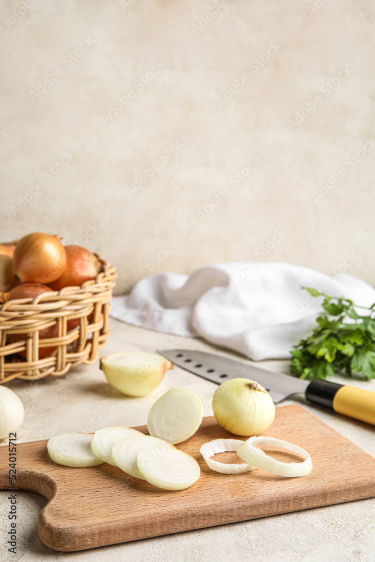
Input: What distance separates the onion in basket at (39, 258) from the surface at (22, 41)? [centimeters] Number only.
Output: 55.8
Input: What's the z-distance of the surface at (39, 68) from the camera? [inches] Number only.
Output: 49.0
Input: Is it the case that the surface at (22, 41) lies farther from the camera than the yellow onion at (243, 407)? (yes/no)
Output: Yes
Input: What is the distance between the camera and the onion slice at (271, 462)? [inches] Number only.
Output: 25.8
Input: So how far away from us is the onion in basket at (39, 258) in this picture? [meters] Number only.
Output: 0.858
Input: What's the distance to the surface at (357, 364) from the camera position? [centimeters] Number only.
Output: 93.1
